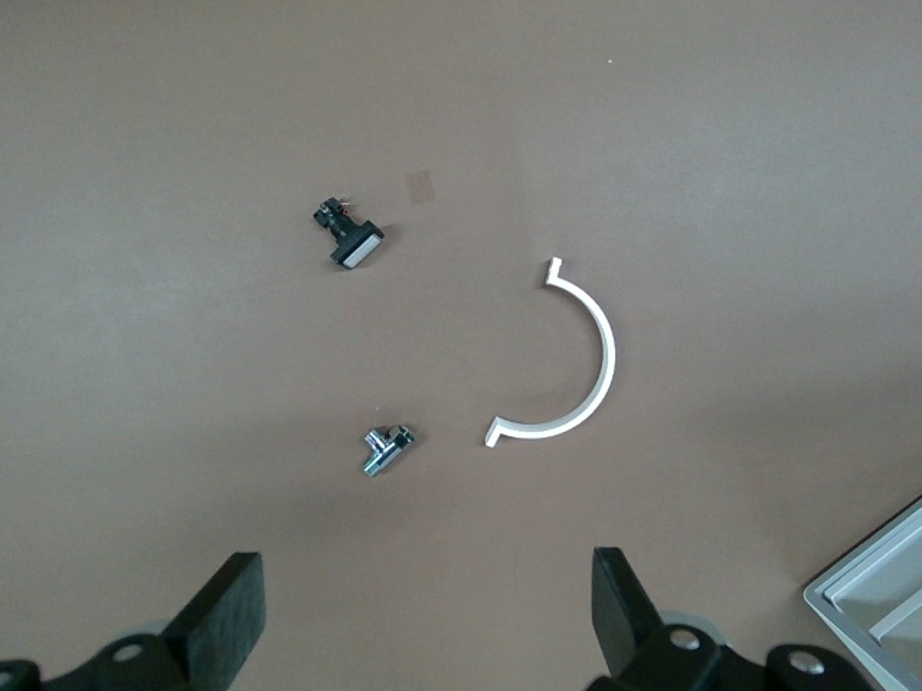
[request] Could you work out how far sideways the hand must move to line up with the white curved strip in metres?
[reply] 0.064 to the right
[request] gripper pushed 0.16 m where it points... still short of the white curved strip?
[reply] Yes
